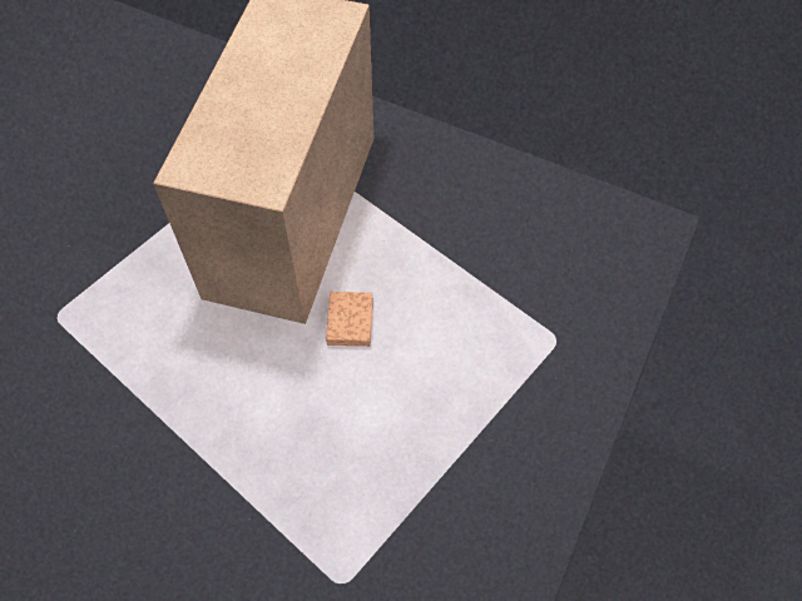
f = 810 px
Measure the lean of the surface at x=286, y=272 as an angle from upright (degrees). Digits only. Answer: 0
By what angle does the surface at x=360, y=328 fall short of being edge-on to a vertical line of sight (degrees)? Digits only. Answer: 90
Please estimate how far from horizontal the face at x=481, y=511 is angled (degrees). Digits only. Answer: 0
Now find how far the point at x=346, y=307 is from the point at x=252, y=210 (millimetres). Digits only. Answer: 169
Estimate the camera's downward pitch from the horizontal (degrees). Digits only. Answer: 60
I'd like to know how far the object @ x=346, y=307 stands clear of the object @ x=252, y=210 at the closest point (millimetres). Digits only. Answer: 14
